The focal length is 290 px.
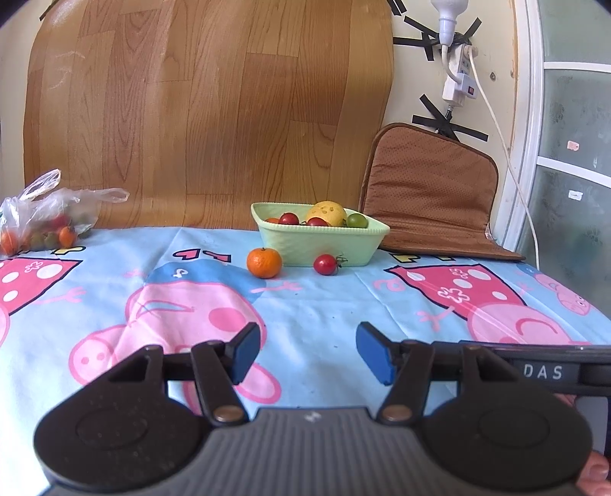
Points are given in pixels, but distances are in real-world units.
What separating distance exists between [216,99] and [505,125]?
2.278 feet

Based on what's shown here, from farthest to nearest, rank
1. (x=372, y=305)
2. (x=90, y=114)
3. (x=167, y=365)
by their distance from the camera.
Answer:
1. (x=90, y=114)
2. (x=372, y=305)
3. (x=167, y=365)

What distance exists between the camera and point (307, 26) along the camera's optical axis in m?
0.38

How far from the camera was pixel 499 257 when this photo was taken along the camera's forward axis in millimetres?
465

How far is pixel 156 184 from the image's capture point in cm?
45.0

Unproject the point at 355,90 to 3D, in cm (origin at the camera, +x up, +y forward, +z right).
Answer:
(30.8, 43.8, 7.6)

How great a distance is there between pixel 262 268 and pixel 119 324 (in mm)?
154

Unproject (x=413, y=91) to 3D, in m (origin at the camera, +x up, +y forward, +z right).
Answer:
(0.351, 0.482, 0.206)

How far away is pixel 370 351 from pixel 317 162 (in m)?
0.44

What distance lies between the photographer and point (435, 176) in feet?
1.79

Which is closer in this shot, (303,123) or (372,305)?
(372,305)

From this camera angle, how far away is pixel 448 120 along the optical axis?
519 mm

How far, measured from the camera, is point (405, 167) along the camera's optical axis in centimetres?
52.5

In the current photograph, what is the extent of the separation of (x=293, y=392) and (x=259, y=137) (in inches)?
16.76

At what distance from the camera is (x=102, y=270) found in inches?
10.31

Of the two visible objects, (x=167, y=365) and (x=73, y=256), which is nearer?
(x=167, y=365)

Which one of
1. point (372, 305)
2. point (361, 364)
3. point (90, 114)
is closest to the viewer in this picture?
point (361, 364)

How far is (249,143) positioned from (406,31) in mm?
411

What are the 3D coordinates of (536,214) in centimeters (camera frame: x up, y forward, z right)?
(12.4, 55.8, 57.7)

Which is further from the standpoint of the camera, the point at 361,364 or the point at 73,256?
the point at 73,256

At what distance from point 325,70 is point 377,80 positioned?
0.324 ft

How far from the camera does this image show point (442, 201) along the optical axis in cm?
57.6

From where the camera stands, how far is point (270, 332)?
8.58 inches
